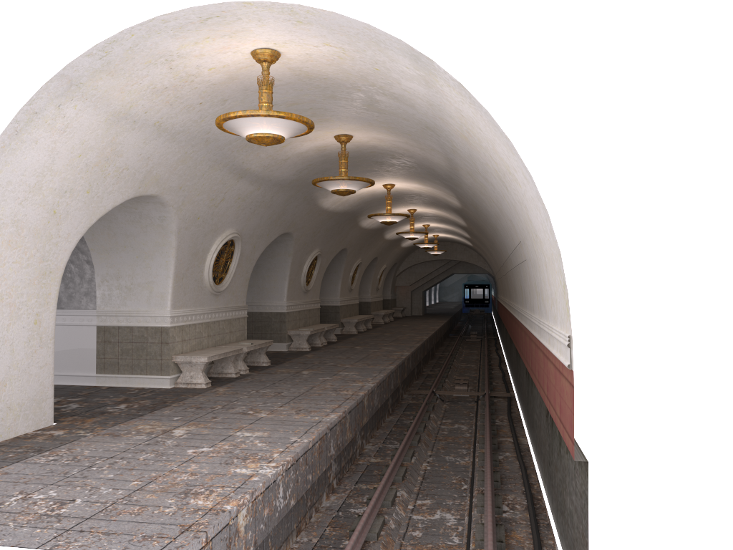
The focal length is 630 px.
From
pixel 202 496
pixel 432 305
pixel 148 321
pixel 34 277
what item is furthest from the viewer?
pixel 432 305

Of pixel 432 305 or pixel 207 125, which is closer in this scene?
pixel 207 125

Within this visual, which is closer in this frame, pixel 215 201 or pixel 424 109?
pixel 424 109

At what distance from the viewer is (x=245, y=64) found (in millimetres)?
6793

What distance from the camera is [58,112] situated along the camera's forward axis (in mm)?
6091

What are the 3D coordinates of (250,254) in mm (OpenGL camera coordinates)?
(-2371, 418, -13021)

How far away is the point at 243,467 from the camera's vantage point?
564 cm

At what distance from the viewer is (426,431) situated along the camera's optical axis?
456 inches

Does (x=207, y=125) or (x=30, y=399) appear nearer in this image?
(x=30, y=399)

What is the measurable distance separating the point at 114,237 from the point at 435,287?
181ft

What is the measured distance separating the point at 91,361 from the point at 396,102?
21.6 ft

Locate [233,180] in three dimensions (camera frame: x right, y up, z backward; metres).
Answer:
(-2.14, 1.53, -10.21)

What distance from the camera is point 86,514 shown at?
447 centimetres

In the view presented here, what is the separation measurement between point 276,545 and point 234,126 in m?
4.07

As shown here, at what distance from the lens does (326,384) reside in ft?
34.2

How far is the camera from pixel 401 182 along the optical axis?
574 inches

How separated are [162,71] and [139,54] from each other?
47 cm

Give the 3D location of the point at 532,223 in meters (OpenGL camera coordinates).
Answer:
(1.61, 0.50, -6.13)

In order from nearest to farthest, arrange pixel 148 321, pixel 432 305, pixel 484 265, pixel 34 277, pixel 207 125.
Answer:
1. pixel 34 277
2. pixel 207 125
3. pixel 148 321
4. pixel 484 265
5. pixel 432 305

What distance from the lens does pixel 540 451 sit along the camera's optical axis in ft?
29.4

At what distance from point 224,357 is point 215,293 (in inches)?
46.7

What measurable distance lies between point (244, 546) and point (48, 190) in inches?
169

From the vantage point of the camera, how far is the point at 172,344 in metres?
10.2
